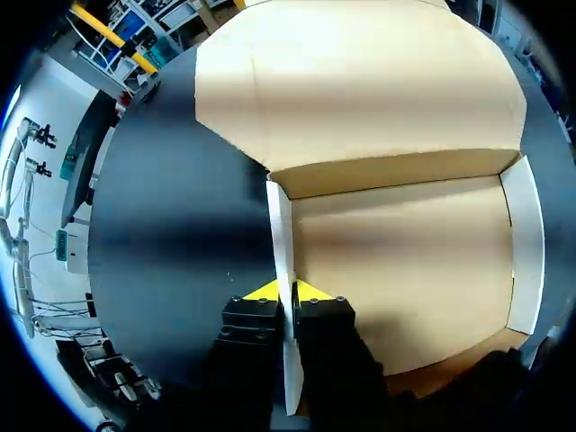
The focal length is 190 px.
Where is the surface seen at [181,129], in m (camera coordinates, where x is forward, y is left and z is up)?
(0.189, 0.132, 0.100)

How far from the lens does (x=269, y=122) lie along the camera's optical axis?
0.085 meters

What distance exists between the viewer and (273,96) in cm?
8.2

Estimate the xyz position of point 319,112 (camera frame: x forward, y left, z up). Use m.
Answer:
(0.079, -0.014, 0.046)

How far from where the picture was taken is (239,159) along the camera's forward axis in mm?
149

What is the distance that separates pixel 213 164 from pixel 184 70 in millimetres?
286

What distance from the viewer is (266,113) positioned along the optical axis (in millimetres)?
85

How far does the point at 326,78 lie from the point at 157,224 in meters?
0.198

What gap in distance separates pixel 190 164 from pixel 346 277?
17.1cm

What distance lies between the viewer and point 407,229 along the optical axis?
4.03 inches

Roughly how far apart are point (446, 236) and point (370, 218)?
0.188 feet

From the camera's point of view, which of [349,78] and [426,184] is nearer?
[349,78]

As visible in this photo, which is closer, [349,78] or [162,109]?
[349,78]

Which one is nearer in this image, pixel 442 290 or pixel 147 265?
pixel 442 290

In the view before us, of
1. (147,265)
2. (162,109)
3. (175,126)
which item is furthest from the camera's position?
(162,109)

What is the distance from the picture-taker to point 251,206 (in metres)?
0.137

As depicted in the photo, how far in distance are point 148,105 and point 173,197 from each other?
0.929 feet

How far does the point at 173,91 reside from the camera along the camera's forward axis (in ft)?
0.772

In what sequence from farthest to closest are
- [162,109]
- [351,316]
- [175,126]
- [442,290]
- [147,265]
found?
[162,109], [175,126], [147,265], [442,290], [351,316]

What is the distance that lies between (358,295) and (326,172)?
7.7 centimetres

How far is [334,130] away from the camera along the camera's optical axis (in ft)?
0.261

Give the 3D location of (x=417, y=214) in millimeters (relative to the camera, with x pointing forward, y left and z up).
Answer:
(101, -81, -2)

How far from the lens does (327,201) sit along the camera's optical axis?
0.389 feet
